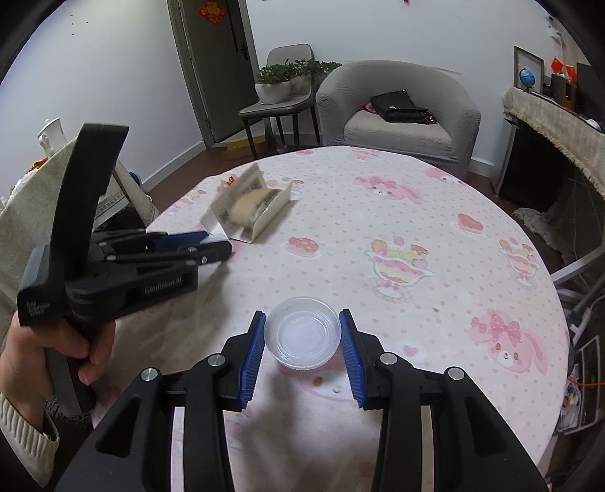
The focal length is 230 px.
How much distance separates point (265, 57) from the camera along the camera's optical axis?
3.971 ft

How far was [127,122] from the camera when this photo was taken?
1.26 m

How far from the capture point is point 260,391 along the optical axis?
123 mm

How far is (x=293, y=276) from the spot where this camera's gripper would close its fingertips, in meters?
0.06

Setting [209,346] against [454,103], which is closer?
[209,346]

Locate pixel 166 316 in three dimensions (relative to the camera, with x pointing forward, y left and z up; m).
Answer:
(0.168, 0.115, -0.052)

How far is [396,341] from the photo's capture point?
0.435 ft

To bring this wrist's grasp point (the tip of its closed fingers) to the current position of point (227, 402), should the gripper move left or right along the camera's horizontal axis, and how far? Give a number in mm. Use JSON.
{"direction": "left", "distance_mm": 25}

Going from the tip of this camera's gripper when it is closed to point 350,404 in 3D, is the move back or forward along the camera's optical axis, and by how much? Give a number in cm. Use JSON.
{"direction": "back", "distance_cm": 1.8}

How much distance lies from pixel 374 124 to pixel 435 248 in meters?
0.92

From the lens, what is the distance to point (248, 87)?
7.267ft

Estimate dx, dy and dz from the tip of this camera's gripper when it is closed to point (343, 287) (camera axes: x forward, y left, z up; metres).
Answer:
(0.038, -0.030, 0.013)

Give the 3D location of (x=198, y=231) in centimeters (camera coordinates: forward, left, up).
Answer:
(21.0, 10.1, 2.3)

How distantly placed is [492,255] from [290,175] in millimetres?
255

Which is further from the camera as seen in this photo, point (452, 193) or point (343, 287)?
point (452, 193)

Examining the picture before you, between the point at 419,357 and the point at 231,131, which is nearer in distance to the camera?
the point at 419,357

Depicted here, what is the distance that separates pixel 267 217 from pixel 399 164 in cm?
20.0

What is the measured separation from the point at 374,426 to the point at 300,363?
58 mm

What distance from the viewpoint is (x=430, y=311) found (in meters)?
0.14

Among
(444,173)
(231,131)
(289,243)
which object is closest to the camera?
(289,243)

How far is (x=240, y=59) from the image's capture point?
1.88 metres

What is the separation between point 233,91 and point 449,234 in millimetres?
2769

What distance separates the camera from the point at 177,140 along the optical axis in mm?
1788

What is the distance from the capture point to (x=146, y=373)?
0.198 feet

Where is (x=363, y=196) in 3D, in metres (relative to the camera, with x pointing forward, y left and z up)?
(0.240, -0.067, 0.064)

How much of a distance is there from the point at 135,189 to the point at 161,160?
5.065ft

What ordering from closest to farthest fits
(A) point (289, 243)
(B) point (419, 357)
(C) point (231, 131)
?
(B) point (419, 357) < (A) point (289, 243) < (C) point (231, 131)
